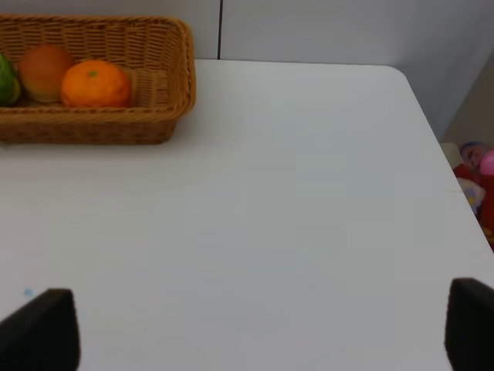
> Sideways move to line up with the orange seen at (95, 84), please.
164 millimeters to the left
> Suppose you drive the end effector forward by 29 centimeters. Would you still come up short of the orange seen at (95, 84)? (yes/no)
Yes
